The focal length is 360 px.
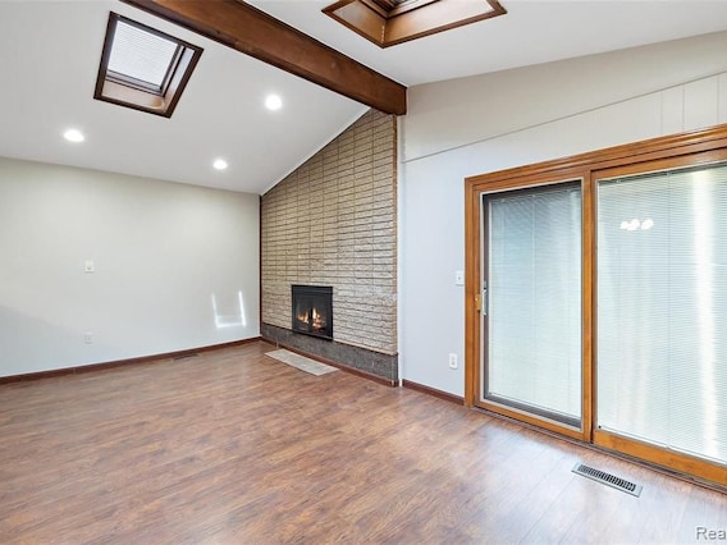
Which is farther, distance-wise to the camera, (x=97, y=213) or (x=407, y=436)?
(x=97, y=213)

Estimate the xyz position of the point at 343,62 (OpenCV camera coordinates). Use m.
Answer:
(-0.16, -1.68, 2.90)

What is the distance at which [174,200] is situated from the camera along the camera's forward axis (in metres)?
4.98

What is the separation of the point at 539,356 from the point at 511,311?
0.38 m

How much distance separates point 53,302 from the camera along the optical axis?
162 inches

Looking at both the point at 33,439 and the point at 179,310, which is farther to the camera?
the point at 179,310

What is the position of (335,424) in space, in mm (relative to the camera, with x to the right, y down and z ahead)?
(-210, 1161, 2791)

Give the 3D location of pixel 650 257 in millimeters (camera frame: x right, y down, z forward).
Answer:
(1754, -91, 2210)

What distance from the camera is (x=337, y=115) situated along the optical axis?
393 centimetres

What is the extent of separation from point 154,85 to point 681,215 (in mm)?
4263

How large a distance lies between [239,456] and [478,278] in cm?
218

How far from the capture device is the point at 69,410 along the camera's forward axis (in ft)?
10.3

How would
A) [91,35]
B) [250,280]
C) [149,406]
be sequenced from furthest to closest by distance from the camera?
[250,280] > [149,406] > [91,35]

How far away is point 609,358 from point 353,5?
2879mm

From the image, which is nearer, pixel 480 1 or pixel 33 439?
pixel 480 1

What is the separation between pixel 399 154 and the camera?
3603 millimetres

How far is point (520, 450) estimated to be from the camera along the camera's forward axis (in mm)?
2358

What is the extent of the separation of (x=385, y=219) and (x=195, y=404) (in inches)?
96.9

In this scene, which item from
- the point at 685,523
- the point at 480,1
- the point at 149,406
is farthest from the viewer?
the point at 149,406

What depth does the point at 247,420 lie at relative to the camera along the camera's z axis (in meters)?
2.89

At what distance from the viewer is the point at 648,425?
2.21 metres

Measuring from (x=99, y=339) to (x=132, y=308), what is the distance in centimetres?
49

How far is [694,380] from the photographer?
2.06m
